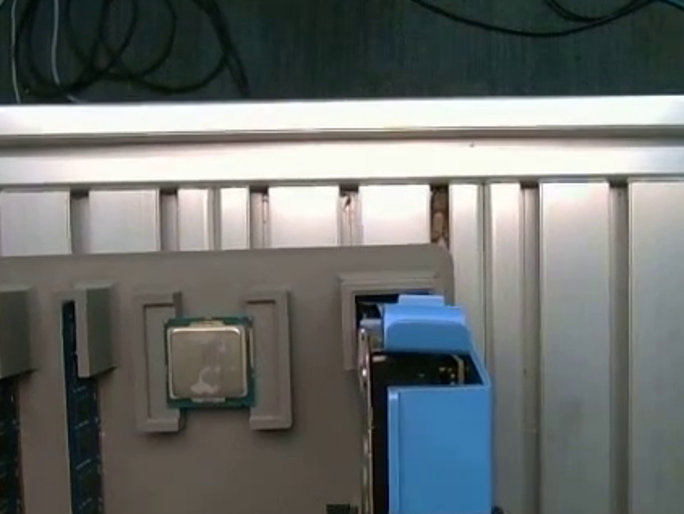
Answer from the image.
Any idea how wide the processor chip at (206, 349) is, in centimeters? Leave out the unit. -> 3.4
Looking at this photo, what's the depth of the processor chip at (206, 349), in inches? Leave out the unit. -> 10.4
